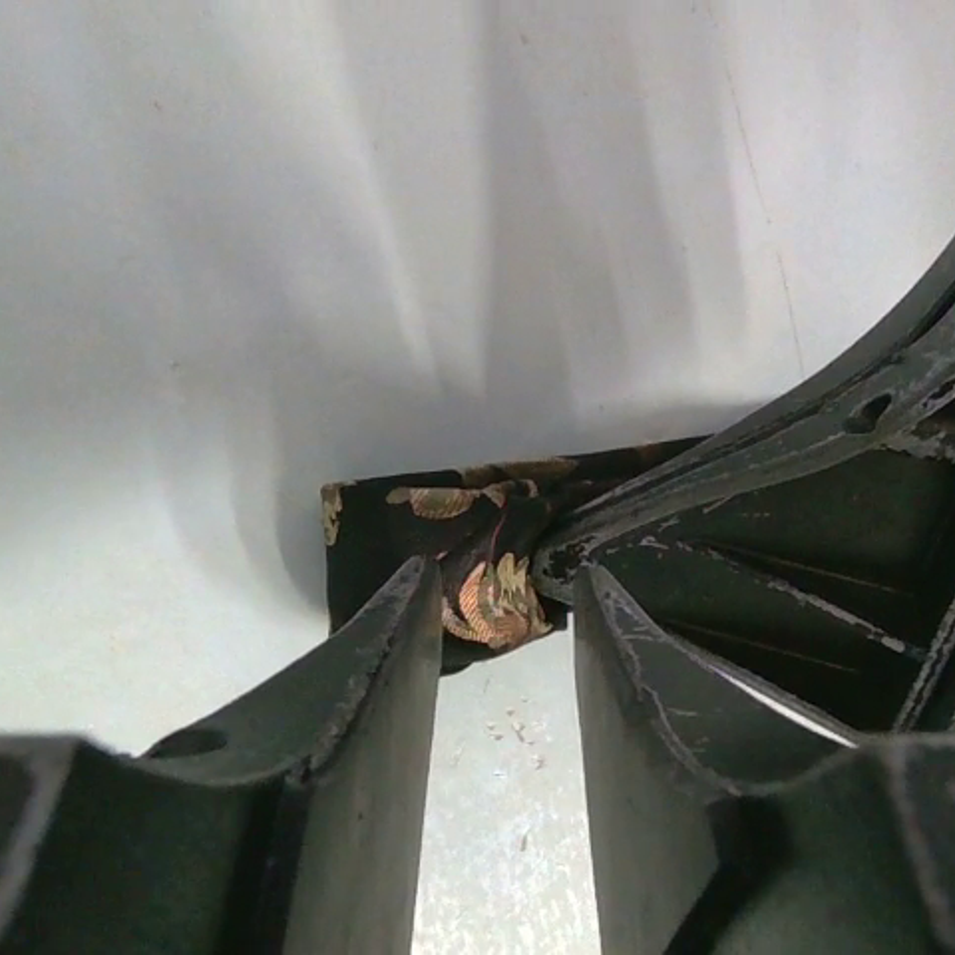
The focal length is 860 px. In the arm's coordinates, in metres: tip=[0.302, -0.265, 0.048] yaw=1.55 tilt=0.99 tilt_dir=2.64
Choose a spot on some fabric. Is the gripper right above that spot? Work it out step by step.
Fabric: pixel (468, 516)
Spot straight below the gripper: (415, 560)
Gap right in the image ≈ 0.013 m
Gap up in the image ≈ 0.009 m
Image right, in the arm's axes = (cos(yaw), sin(yaw)) = (cos(1.55), sin(1.55)) = (0.021, 1.000)
Image up, in the arm's axes = (-sin(yaw), cos(yaw)) = (-1.000, 0.021)
Move = gap right * image right + gap up * image up = 0.013 * (0.021, 1.000) + 0.009 * (-1.000, 0.021) = (-0.009, 0.013) m
New position = tip + move = (0.302, -0.265) + (-0.009, 0.013) = (0.293, -0.252) m
Length of the move = sqrt((-0.009)^2 + 0.013^2) = 0.016 m
Lined up (within 0.02 m)? 0.016 < 0.02, so yes
